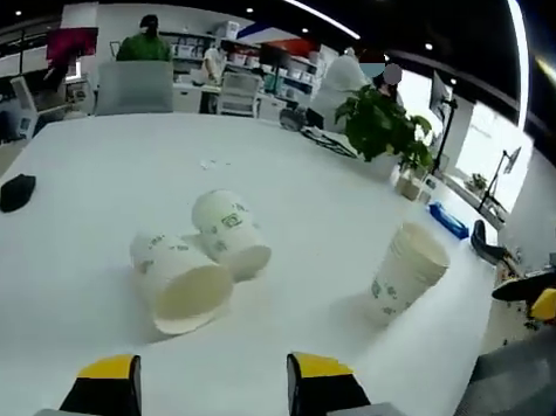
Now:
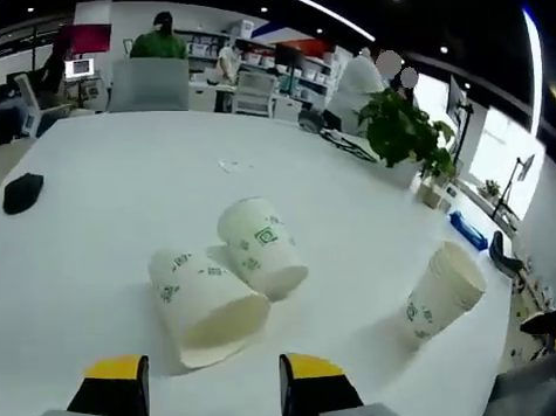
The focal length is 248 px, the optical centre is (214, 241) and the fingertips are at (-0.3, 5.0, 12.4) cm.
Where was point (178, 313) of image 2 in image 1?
[153, 285]
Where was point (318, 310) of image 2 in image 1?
[286, 289]
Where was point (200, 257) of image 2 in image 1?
[173, 239]
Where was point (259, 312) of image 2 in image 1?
[224, 283]
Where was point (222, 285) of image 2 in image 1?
[189, 257]
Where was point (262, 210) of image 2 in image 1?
[230, 200]
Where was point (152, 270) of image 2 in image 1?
[133, 251]
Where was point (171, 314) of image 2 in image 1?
[146, 284]
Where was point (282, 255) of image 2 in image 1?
[247, 237]
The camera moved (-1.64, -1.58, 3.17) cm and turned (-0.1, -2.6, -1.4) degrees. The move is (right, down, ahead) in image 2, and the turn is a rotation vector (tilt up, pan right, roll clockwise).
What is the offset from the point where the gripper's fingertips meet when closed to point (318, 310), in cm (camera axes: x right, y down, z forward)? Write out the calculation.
Match in image 1: (286, 289)
Lens distortion: too large to triangulate
Depth by eye ≈ 23.5 cm
Right of the camera ≈ 10.9 cm
Down from the camera ≈ 7.2 cm
From the fingertips = (right, down, depth) − fingertips = (10.9, 7.2, 23.5) − (-0.3, 5.0, 12.4) = (11.2, 2.2, 11.1) cm
Between the fingers? no
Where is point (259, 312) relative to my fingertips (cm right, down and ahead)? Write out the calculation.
Match in image 1: (224, 283)
Lens distortion: too large to triangulate
Depth by eye ≈ 16.7 cm
Right of the camera ≈ 3.2 cm
Down from the camera ≈ 5.0 cm
From the fingertips = (right, down, depth) − fingertips = (3.2, 5.0, 16.7) − (-0.3, 5.0, 12.4) = (3.5, 0.0, 4.3) cm
Between the fingers? no
